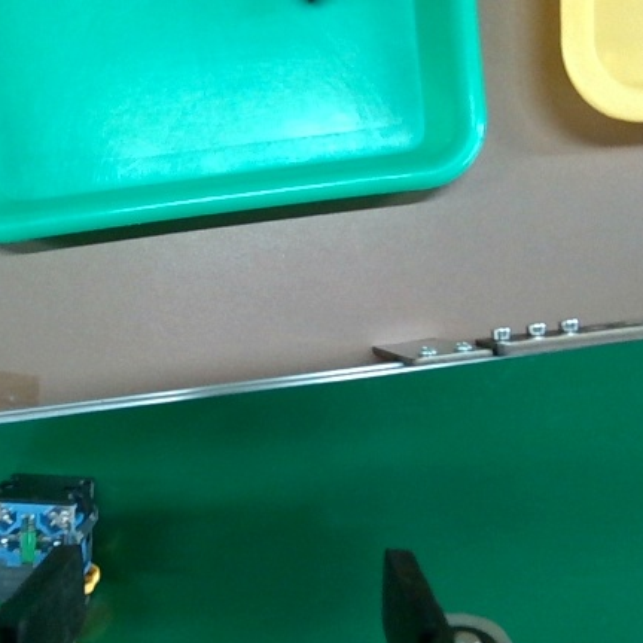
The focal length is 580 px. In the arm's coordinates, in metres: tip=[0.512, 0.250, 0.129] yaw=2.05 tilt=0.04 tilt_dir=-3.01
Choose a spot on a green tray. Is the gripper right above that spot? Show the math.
Green tray: pixel (85, 115)
Spot straight below the gripper: (245, 496)
Gap right in the picture ≈ -0.077 m
Gap up in the picture ≈ 0.169 m
Picture right, in the arm's axes = (cos(yaw), sin(yaw)) = (cos(2.05), sin(2.05)) = (-0.461, 0.887)
Picture up, in the arm's axes = (-sin(yaw), cos(yaw)) = (-0.887, -0.461)
Move = gap right × picture right + gap up × picture up = -0.077 × (-0.461, 0.887) + 0.169 × (-0.887, -0.461) = (-0.114, -0.146) m
Target = tip + move = (0.512, 0.250) + (-0.114, -0.146) = (0.398, 0.104) m
Length of the move = √((-0.114)² + (-0.146)²) = 0.185 m
Lined up (within 0.02 m)? 0.185 ≥ 0.02, so no
